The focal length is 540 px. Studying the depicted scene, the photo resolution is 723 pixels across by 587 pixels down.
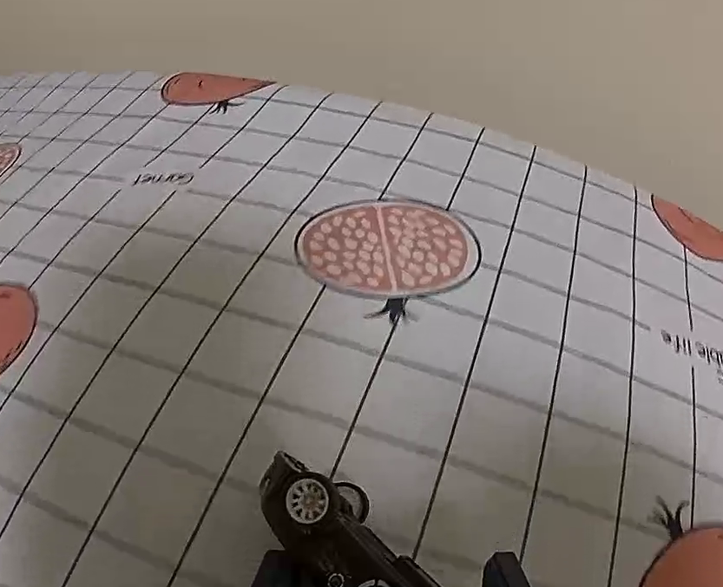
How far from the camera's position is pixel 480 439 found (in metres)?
0.15

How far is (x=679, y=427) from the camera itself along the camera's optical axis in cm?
16.3

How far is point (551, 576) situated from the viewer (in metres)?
0.13

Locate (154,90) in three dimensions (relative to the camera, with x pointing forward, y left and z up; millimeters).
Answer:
(308, 129, 137)

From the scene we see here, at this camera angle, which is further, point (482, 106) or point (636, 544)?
point (482, 106)

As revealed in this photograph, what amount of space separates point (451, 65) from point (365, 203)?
11.4cm

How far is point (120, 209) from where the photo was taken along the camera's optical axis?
22.4 cm

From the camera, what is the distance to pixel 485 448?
0.502ft

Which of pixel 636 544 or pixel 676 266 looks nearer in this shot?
pixel 636 544

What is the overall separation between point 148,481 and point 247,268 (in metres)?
0.09

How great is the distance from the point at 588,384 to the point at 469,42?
0.20 metres

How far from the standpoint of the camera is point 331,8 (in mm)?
289

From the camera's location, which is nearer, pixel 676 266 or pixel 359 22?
pixel 676 266

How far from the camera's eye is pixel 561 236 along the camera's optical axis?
22.8 centimetres

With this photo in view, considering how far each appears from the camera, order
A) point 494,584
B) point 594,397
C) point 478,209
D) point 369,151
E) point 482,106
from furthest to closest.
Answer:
point 482,106
point 369,151
point 478,209
point 594,397
point 494,584

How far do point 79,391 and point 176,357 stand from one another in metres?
0.04

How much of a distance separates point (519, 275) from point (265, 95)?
7.28 inches

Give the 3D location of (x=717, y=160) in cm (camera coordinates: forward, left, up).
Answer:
(24.9, -19.6, 8.9)

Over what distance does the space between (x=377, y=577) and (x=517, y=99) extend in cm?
25.8

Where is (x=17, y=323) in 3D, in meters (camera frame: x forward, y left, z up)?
(0.178, 0.134, -0.003)

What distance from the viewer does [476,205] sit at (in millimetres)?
237

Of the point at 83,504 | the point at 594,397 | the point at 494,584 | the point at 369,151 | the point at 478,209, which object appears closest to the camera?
the point at 494,584

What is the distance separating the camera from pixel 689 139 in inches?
9.91
